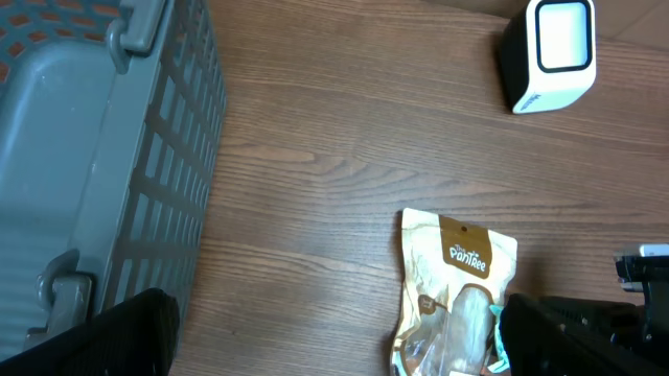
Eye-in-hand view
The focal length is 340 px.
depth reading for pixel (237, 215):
39.6 centimetres.
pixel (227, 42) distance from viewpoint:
43.8 centimetres.
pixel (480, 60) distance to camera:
46.8 centimetres.
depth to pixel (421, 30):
46.8 centimetres.
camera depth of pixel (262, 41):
44.4 centimetres.
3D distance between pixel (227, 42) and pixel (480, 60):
34.2 centimetres.
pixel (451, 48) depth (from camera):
46.7 centimetres.
